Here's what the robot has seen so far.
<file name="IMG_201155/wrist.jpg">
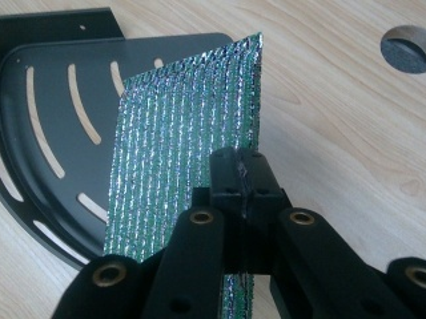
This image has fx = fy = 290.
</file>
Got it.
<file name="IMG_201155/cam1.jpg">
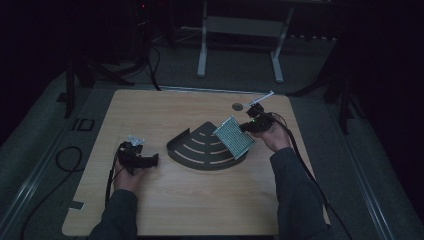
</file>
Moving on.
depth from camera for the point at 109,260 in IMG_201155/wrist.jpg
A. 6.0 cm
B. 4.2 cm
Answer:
A
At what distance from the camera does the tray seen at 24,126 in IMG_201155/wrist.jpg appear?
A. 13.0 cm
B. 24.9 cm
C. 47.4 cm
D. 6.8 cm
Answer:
B
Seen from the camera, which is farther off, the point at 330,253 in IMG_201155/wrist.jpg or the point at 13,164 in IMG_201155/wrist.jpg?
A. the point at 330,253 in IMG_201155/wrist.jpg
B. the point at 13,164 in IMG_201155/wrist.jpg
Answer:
B
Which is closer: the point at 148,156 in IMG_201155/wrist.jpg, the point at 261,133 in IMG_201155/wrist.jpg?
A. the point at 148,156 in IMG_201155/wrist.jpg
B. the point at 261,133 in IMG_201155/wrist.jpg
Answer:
A
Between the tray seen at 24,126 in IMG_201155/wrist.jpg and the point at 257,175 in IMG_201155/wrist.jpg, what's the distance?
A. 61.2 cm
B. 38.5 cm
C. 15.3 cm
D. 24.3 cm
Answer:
D
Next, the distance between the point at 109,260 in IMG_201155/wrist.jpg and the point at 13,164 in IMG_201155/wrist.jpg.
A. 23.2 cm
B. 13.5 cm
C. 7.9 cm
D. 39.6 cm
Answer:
A
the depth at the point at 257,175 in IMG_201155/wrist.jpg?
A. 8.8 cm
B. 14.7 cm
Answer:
A
